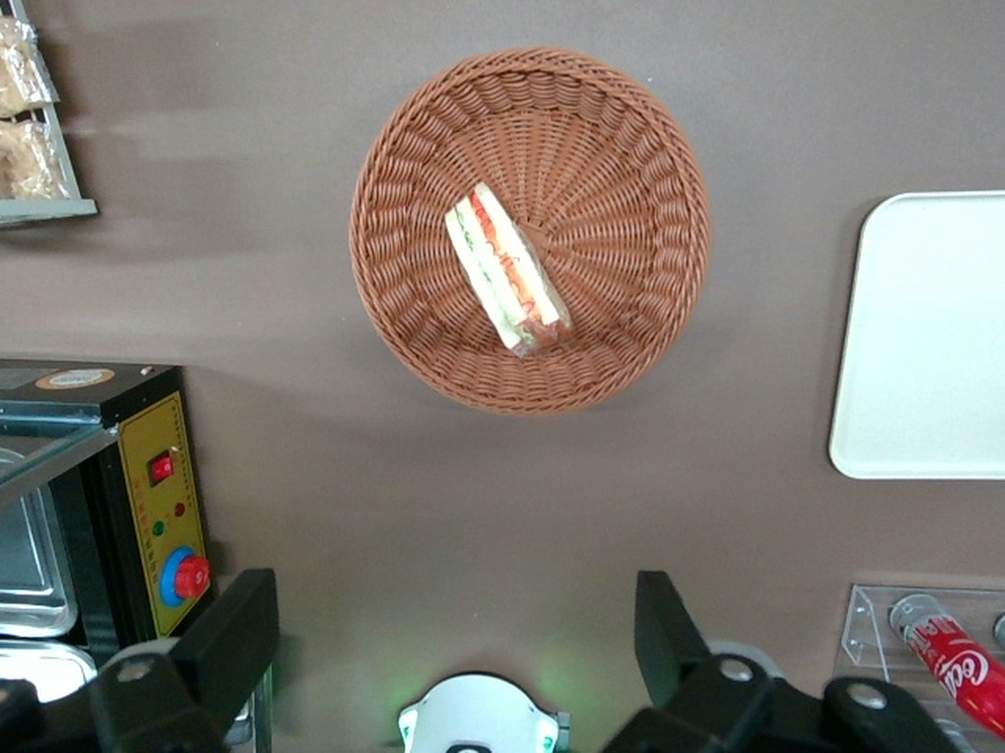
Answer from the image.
[INFO] larger camera distance the tray at (927, 344) or the sandwich at (503, 269): the tray
[INFO] the basket at (628, 187) width (real): 0.29 m
[INFO] the sandwich at (503, 269) breadth: 0.05 m
[INFO] the basket at (628, 187) observed depth: 0.52 m
[INFO] the sandwich at (503, 269) ↔ the tray at (927, 344) distance: 0.40 m
